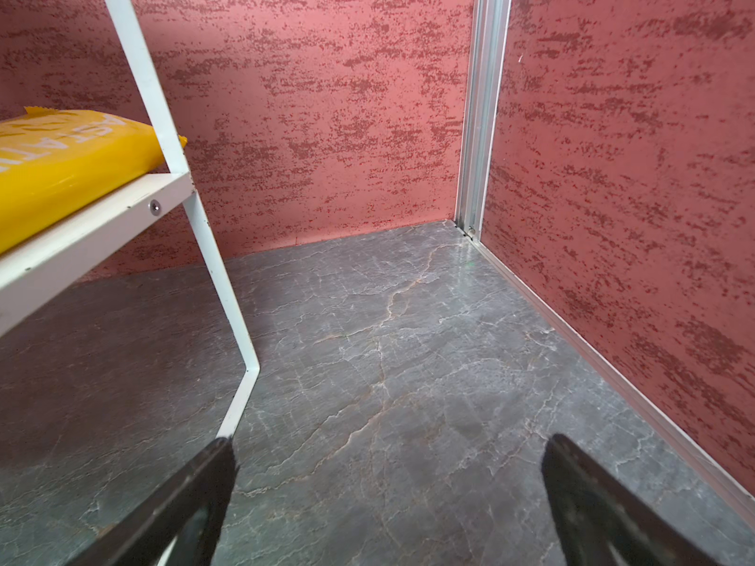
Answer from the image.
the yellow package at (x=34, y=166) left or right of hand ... Left
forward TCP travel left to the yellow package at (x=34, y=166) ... 74 mm
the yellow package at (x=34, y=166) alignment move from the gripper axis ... Left by 147 mm; up by 67 mm
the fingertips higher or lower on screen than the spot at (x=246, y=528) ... Higher
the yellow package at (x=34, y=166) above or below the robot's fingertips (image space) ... Above
